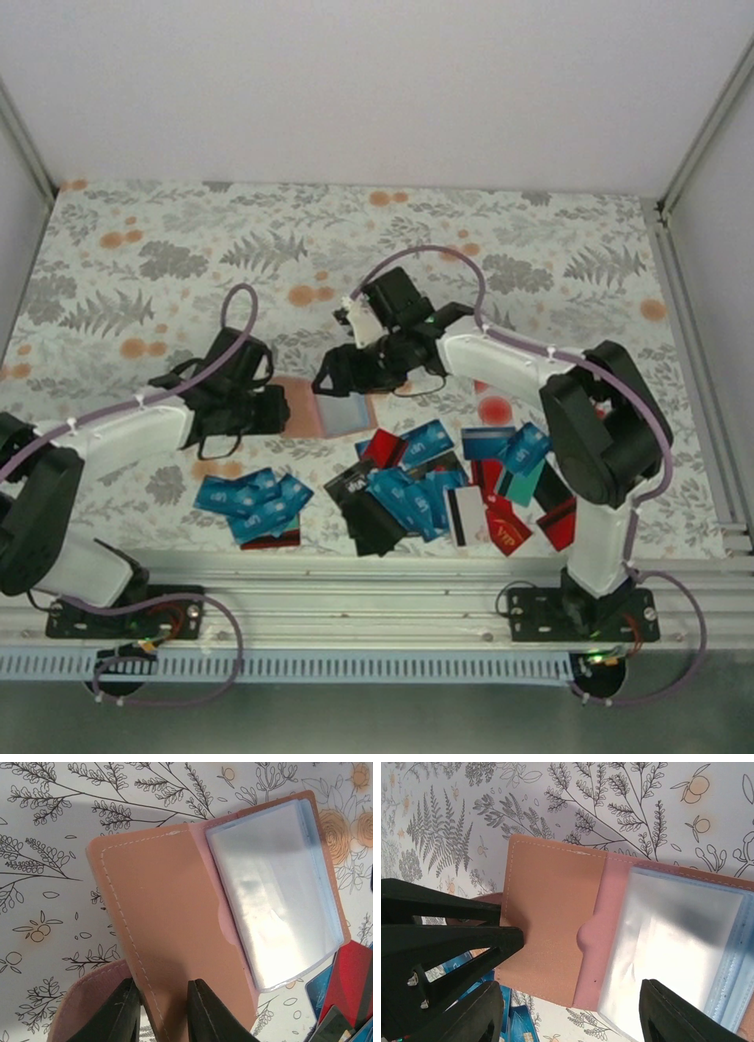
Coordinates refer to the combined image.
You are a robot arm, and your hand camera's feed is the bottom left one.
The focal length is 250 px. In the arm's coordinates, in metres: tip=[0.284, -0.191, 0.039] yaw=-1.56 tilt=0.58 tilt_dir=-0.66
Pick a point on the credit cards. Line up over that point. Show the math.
Credit cards: at (357, 980)
Going straight down, the gripper lands at: (164, 992)
Error right in the image ≈ 0.163 m
Error up in the image ≈ -0.026 m (measured in the arm's xy plane; from this camera angle, the point appears above the landing spot)
Image right, in the arm's axes = (cos(yaw), sin(yaw)) = (cos(-1.56), sin(-1.56)) = (0.011, -1.000)
Image up, in the arm's axes = (-sin(yaw), cos(yaw)) = (1.000, 0.011)
Move = error right × image right + error up × image up = 0.163 × (0.011, -1.000) + (-0.026) × (1.000, 0.011) = (-0.024, -0.163) m
New position = tip + move = (0.284, -0.191) + (-0.024, -0.163) = (0.260, -0.354) m
Length of the move = √((-0.024)² + (-0.163)²) = 0.165 m
Lined up before moving (within 0.02 m)? 0.165 ≥ 0.02, so no
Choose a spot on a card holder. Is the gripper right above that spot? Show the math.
Card holder: at (174, 908)
Going straight down, the gripper lands at: (164, 992)
Error right in the image ≈ 0.006 m
Error up in the image ≈ 0.031 m
Image right, in the arm's axes = (cos(yaw), sin(yaw)) = (cos(-1.56), sin(-1.56)) = (0.011, -1.000)
Image up, in the arm's axes = (-sin(yaw), cos(yaw)) = (1.000, 0.011)
Move = error right × image right + error up × image up = 0.006 × (0.011, -1.000) + 0.031 × (1.000, 0.011) = (0.031, -0.006) m
New position = tip + move = (0.284, -0.191) + (0.031, -0.006) = (0.315, -0.197) m
Length of the move = √(0.031² + (-0.006)²) = 0.032 m
Lined up (within 0.02 m)? 0.032 ≥ 0.02, so no
